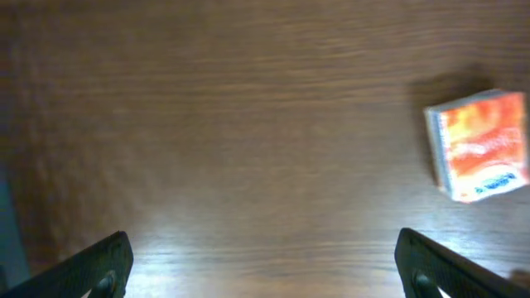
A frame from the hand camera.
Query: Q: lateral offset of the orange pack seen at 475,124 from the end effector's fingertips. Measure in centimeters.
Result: 15.1 centimeters to the right
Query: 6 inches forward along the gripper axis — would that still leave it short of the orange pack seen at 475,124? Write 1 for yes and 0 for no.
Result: 0
